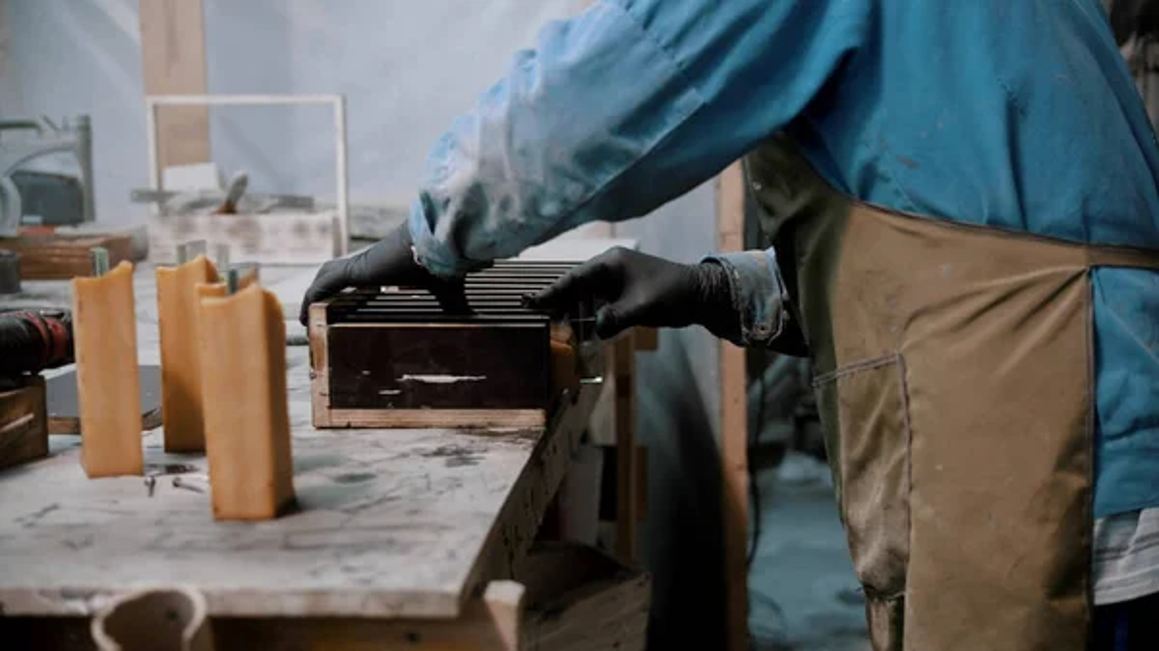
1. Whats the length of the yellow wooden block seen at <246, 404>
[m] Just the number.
0.17
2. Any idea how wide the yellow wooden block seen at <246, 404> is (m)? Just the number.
0.06
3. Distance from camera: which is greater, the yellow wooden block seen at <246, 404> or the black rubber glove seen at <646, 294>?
black rubber glove
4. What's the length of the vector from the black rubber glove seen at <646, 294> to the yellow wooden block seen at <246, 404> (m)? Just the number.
0.53
